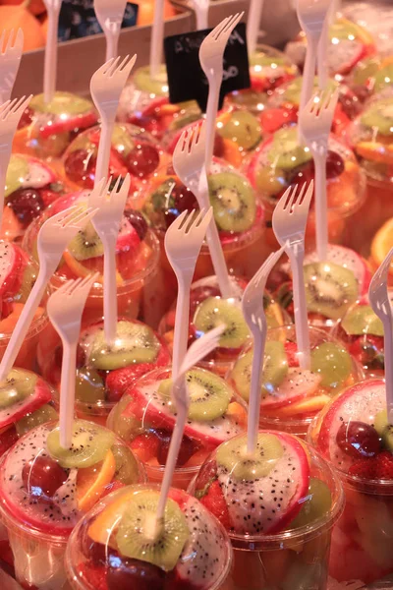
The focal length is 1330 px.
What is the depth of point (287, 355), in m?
1.000
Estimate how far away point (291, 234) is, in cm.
94.9
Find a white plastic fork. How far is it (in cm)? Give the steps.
Location: (259, 341)
Edges: (250, 453), (267, 257)
Size in the image = sqrt((267 - 250)**2 + (453 - 257)**2) = 197 px
Physical size ~ 12.2 cm
Distance from the camera = focal length * physical size / size in the image = 1330 * 12.2 / 197 = 82.4 cm
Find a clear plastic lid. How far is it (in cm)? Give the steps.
Location: (270, 491)
Edges: (197, 477), (341, 506)
Size in the image = sqrt((341 - 197)**2 + (506 - 477)**2) = 147 px
Physical size ~ 9.2 cm
Distance from the camera = focal length * physical size / size in the image = 1330 * 9.2 / 147 = 83.2 cm
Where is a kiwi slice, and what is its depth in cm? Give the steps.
Location: (152, 531)
Edges: (131, 498), (175, 565)
Size in the image = sqrt((175 - 131)**2 + (565 - 498)**2) = 80 px
Physical size ~ 4.7 cm
Distance from the camera = focal length * physical size / size in the image = 1330 * 4.7 / 80 = 78.1 cm
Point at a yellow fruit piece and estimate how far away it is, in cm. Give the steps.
Location: (94, 482)
Edges: (78, 507), (112, 452)
Size in the image = sqrt((112 - 78)**2 + (507 - 452)**2) = 65 px
Physical size ~ 4.1 cm
Distance from the camera = focal length * physical size / size in the image = 1330 * 4.1 / 65 = 83.9 cm
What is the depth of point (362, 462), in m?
0.881
